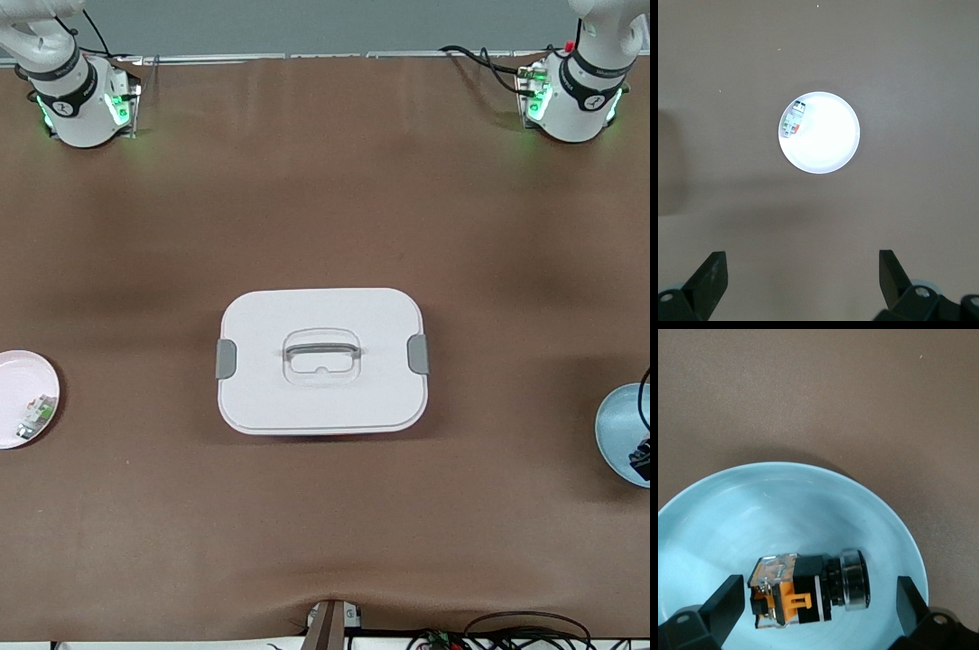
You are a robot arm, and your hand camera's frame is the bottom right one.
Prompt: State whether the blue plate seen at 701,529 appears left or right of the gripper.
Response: Left

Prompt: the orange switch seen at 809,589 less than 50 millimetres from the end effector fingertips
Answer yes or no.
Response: Yes

